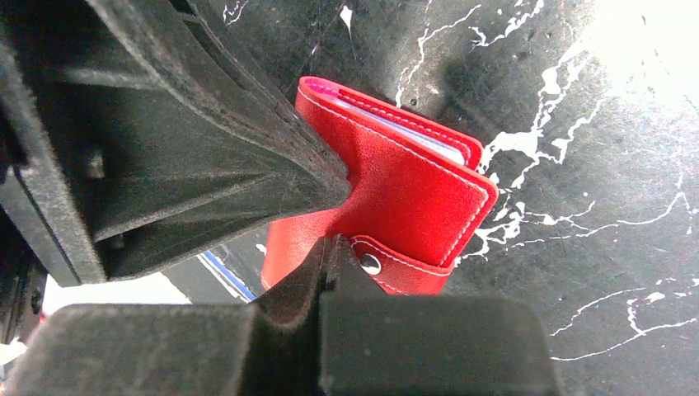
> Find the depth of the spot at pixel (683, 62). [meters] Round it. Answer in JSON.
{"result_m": 0.09}
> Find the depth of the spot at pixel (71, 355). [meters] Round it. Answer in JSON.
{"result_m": 0.03}
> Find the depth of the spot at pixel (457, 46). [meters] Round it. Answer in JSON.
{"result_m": 0.11}
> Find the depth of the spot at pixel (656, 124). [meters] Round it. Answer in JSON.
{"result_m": 0.10}
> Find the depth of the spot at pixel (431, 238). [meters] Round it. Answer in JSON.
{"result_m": 0.13}
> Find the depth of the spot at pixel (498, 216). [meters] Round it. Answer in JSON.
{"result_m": 0.13}
